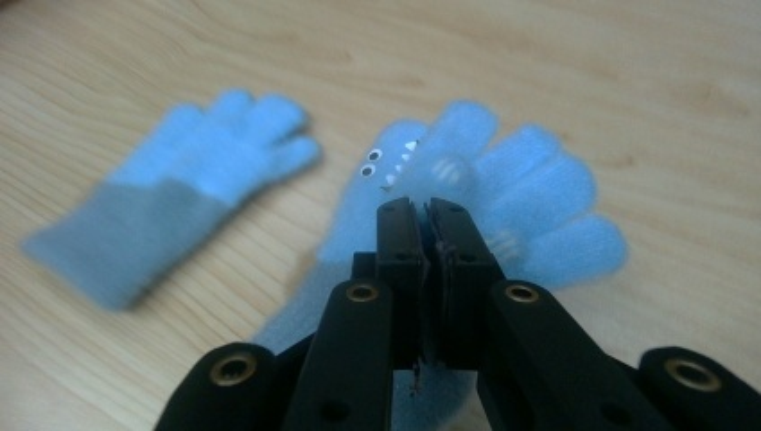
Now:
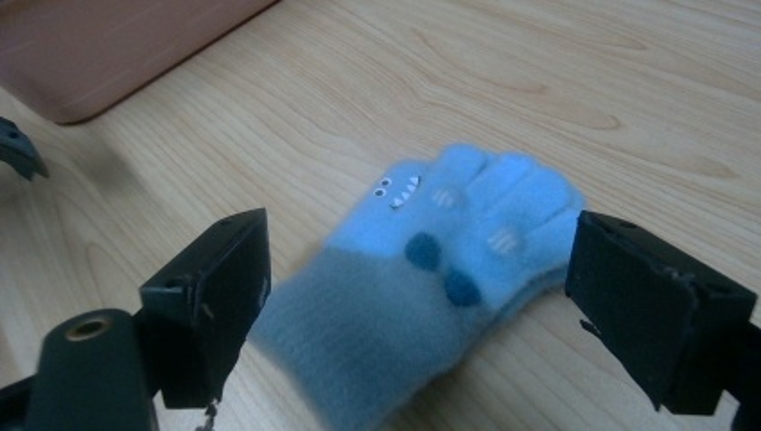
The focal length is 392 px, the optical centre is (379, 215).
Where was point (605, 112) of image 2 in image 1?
[340, 49]
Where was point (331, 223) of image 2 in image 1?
[101, 167]
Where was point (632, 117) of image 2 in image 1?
[360, 51]
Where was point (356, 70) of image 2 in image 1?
[131, 36]
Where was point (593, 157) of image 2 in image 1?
[326, 84]
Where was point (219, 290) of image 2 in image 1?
on the gripper
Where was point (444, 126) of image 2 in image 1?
[208, 75]
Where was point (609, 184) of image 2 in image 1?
[336, 102]
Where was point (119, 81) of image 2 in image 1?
out of view
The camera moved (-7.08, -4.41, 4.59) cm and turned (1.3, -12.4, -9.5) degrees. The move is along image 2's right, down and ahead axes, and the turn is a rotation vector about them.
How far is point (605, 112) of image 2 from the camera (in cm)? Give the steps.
Same point in image 1: (340, 49)
Lens distortion: small
With the camera's turn undone = (340, 49) rotated by (-1.3, 12.4, 9.5) degrees = (452, 61)
Disparity in x = 452 − 605 = -153 px
Pixels from centre = 452 − 379 = 73 px
Depth = (focal length × move right − pixels from centre × move ahead) / disparity = (392 × (-7.08) − 73 × 4.59) / (-153) = (-2775.36 − 335.07) / (-153) = -3110.43 / (-153) = 20.3 cm
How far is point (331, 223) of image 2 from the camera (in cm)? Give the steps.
Same point in image 1: (101, 167)
Lens distortion: small
With the camera's turn undone = (101, 167) rotated by (-1.3, 12.4, 9.5) degrees = (223, 147)
Disparity in x = 223 − 331 = -108 px
Pixels from centre = 223 − 379 = -156 px
Depth = (focal length × move right − pixels from centre × move ahead) / disparity = (392 × (-7.08) − (-156) × 4.59) / (-108) = (-2775.36 − (-716.04)) / (-108) = -2059.32 / (-108) = 19.1 cm
